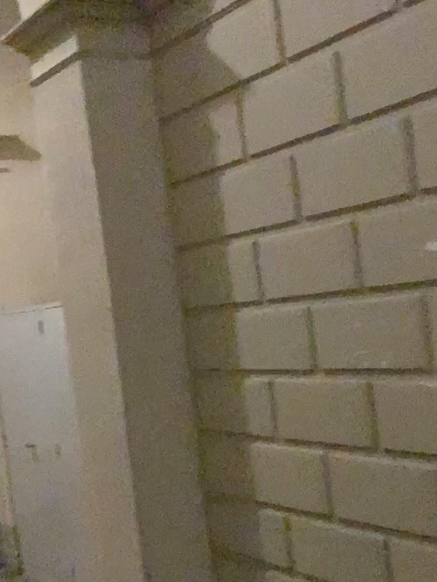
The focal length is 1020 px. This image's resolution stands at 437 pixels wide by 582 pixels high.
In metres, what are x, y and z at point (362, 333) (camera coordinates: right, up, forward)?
(0.50, -0.15, 3.50)

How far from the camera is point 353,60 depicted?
3433mm

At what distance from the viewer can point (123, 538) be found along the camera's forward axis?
4736mm

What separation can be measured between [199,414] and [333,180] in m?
1.45

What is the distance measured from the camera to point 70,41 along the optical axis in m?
4.49

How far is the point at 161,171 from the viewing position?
15.2 feet

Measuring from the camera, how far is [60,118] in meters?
4.55

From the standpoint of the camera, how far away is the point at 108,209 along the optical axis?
4.63m

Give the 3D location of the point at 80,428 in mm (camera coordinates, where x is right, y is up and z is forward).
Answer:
(-667, -666, 4894)

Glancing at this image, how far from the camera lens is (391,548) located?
3.45 m

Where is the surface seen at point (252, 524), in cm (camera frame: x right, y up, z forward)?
(14, -101, 432)

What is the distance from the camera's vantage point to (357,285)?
11.5 feet

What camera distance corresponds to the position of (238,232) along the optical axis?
4180mm
